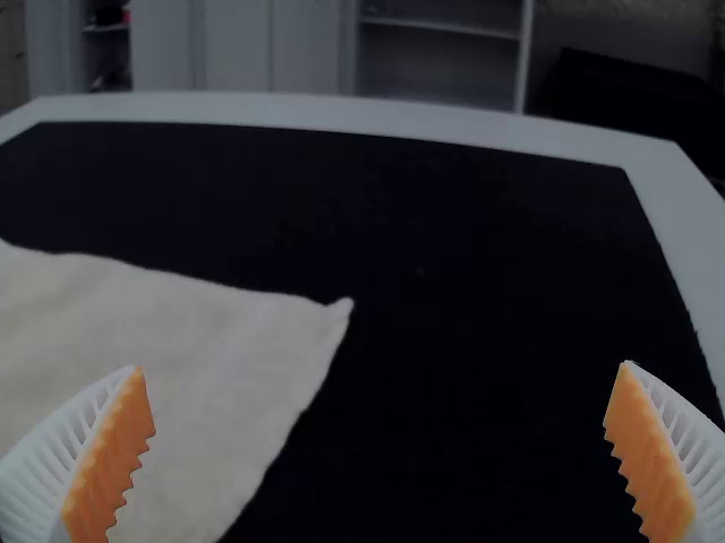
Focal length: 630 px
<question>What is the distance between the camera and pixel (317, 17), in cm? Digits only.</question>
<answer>328.6</answer>
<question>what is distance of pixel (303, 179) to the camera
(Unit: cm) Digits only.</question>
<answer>71.0</answer>
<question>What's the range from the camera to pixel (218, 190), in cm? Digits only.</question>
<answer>67.5</answer>
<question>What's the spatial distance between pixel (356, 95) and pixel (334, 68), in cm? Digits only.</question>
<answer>23.0</answer>
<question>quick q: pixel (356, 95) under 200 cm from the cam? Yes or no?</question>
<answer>no</answer>
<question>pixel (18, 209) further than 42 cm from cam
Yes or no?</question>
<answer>yes</answer>
